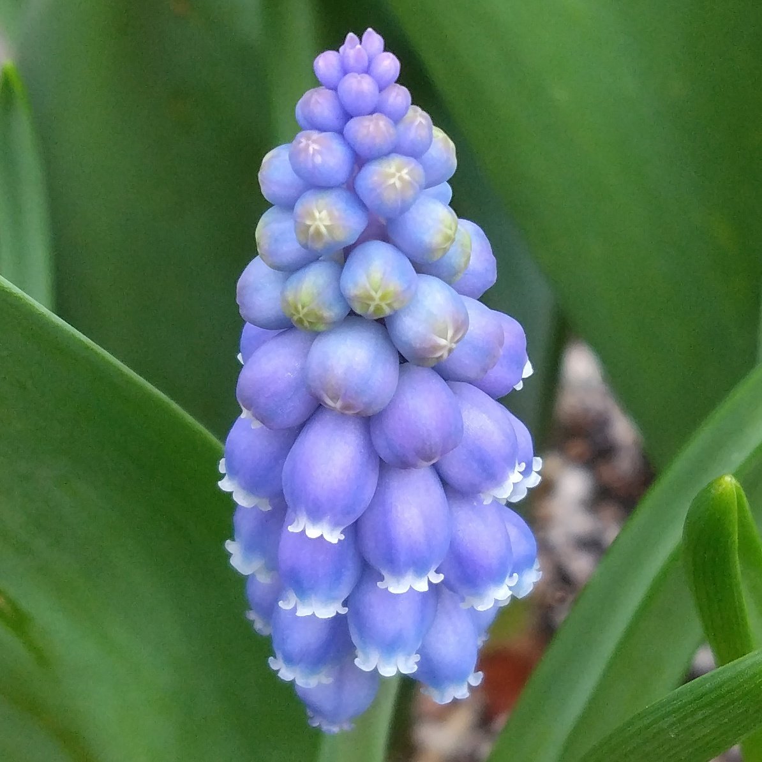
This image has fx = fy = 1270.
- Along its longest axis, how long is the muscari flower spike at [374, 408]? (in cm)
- 3 centimetres
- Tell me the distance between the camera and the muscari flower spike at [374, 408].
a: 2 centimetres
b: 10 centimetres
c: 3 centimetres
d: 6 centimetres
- d
